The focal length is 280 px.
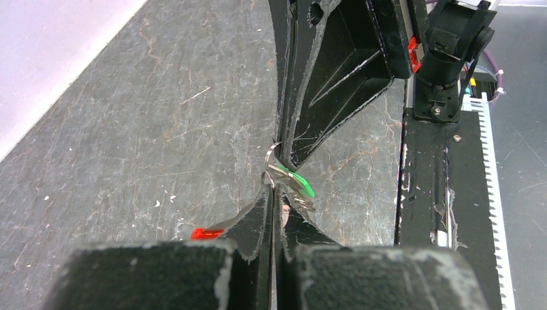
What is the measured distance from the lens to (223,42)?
64.0 centimetres

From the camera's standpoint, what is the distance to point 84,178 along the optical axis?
47.8 cm

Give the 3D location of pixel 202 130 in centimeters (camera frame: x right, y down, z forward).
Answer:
(-13.7, -4.5, 50.3)

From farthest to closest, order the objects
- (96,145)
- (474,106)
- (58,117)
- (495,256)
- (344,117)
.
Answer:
(58,117), (96,145), (474,106), (495,256), (344,117)

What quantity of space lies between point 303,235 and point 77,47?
79.6cm

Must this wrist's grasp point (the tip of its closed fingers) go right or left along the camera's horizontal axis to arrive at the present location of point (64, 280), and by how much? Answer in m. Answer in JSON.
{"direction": "left", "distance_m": 0.022}

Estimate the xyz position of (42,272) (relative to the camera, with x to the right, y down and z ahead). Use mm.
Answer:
(-337, 167, 397)

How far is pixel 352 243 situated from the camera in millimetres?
370

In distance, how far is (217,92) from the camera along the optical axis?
553 mm

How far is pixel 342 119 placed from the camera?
0.162m

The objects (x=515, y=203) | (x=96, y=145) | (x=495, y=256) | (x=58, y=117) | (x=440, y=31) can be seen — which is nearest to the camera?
(x=495, y=256)

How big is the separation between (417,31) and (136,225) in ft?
1.416

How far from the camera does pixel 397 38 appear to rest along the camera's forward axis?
0.141 meters

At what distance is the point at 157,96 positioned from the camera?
567 mm

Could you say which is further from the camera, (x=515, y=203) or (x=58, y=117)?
(x=58, y=117)

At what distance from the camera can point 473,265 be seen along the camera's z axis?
0.336 metres

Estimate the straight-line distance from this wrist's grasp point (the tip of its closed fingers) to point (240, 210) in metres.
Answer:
0.266

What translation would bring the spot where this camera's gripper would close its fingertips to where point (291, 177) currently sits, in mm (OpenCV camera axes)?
(10, -6, 10)

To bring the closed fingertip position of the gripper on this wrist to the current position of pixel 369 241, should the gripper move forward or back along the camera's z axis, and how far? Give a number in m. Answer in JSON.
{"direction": "forward", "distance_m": 0.219}

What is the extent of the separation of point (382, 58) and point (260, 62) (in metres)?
0.467

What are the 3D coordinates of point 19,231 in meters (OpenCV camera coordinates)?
(-0.407, 0.119, 0.436)

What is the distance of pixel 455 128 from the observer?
443mm

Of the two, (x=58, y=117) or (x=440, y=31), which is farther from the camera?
(x=58, y=117)

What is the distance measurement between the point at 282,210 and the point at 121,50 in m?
0.735

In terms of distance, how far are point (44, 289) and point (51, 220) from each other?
4.22 inches

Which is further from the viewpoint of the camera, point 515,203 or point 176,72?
point 176,72

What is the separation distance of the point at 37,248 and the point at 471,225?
62.1cm
